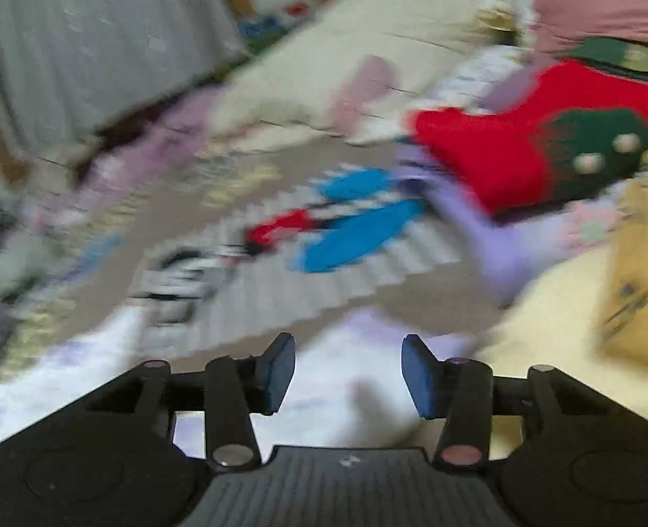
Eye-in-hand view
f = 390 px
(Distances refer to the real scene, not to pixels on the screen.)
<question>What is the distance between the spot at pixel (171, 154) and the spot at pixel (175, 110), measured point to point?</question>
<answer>0.26 m</answer>
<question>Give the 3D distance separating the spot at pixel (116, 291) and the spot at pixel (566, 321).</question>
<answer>0.52 m</answer>
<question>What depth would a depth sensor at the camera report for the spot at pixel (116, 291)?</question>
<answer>0.49 m</answer>
